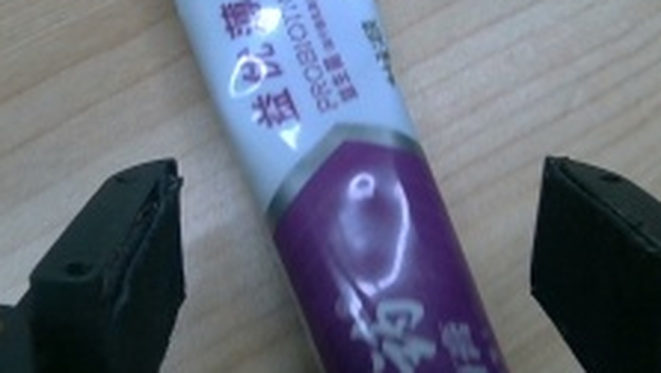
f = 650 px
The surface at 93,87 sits 5 inches from the camera.
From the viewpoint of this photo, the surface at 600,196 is 3 inches away.
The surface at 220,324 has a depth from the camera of 5 inches.
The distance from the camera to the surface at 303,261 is 5 inches.
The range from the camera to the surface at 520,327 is 5 inches.
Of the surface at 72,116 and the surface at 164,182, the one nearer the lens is the surface at 164,182.
